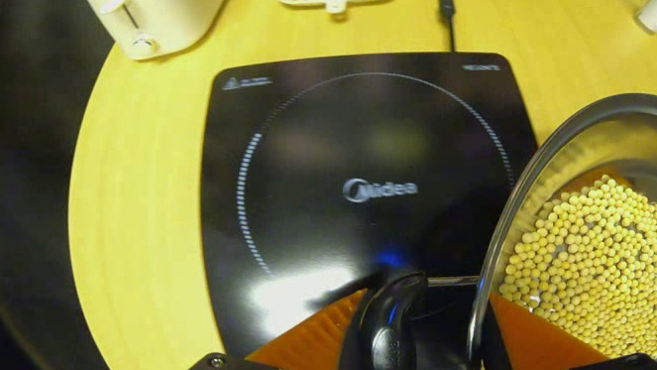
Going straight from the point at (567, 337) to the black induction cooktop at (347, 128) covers 20.1 cm.
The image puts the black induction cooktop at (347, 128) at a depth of 23.0 cm.
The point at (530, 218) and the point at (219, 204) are 21.0 cm apart.
